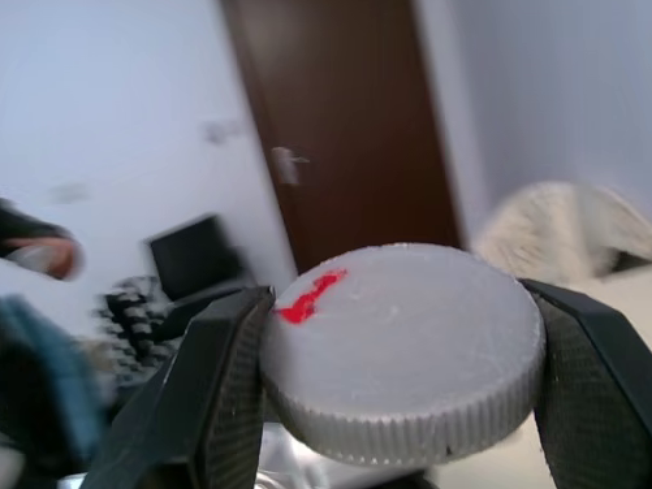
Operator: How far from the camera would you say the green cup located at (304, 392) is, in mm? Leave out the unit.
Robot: green cup not visible
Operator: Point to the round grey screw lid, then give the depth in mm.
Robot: (401, 351), 84 millimeters
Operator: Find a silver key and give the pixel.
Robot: silver key not found
